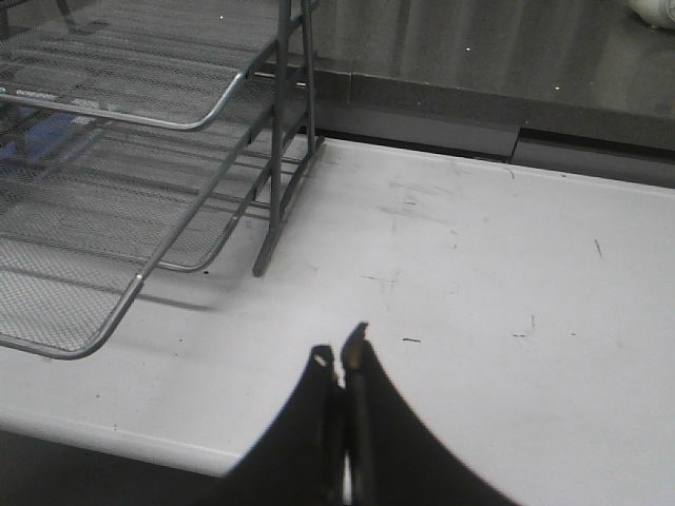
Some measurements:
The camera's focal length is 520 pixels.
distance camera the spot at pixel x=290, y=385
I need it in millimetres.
398 millimeters.
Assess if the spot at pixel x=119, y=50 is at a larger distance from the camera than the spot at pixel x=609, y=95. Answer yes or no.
No.
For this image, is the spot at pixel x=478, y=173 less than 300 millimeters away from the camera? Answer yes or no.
No.
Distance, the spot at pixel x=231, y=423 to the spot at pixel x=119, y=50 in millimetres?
357 millimeters.
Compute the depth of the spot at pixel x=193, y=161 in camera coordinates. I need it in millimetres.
619 millimeters.
